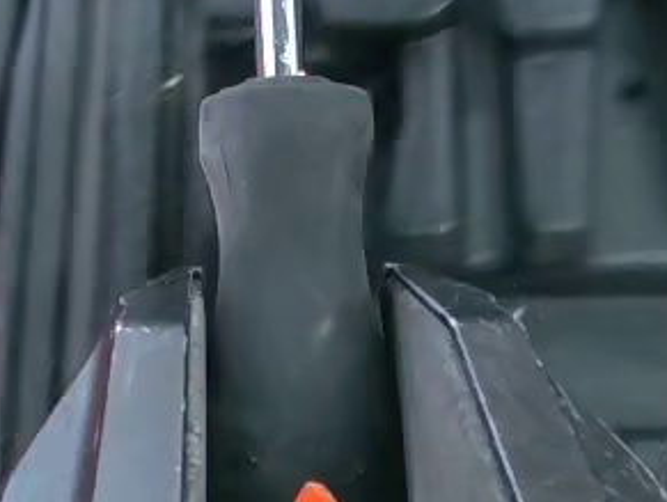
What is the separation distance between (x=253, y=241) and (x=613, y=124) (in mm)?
53

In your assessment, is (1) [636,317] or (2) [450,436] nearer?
(2) [450,436]

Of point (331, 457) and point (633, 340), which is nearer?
point (331, 457)

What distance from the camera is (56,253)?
109 millimetres

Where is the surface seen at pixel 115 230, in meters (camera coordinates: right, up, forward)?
(-0.027, 0.003, 0.109)

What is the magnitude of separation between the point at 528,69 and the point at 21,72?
65 mm

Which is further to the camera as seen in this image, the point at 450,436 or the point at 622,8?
the point at 622,8

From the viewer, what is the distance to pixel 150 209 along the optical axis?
0.360 feet

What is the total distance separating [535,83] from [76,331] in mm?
65

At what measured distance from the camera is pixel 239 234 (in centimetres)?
8.8

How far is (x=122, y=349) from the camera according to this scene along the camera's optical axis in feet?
0.248

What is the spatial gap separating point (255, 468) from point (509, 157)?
55mm

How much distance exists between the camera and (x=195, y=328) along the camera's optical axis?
0.264ft

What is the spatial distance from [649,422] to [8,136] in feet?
0.284

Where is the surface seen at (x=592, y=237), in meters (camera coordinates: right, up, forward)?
(0.031, 0.002, 0.113)

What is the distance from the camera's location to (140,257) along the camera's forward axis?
10.8 cm

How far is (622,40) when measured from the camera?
119 mm

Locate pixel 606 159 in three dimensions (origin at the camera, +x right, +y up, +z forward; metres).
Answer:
(0.033, 0.011, 0.115)

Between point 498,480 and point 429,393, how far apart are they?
1.5cm

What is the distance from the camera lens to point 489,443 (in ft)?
0.220

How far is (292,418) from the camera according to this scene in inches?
3.19
